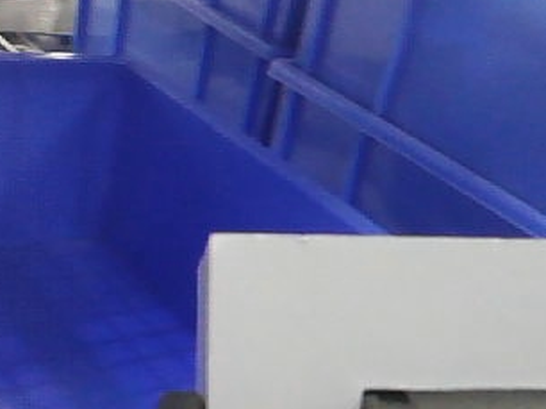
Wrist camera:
Relative to the camera, point 347,31 sits at a depth of eighty centimetres.
Relative to the camera, point 423,247 sits at a depth of twelve centimetres.
Relative to the camera, point 204,41 sits at a depth of one hundred centimetres.
